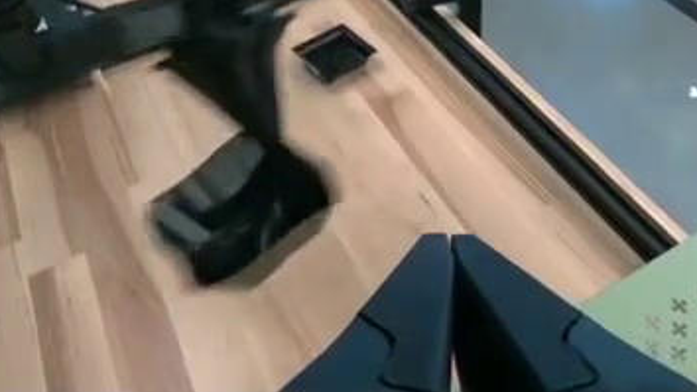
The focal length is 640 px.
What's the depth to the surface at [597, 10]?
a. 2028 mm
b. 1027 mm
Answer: a
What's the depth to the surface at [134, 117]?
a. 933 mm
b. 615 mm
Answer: b
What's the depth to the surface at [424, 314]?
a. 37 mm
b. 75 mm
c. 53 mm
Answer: b
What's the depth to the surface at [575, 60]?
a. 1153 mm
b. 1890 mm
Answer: b
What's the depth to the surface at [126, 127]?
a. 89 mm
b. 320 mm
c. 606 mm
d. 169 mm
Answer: c
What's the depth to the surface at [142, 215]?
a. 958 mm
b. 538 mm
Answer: b
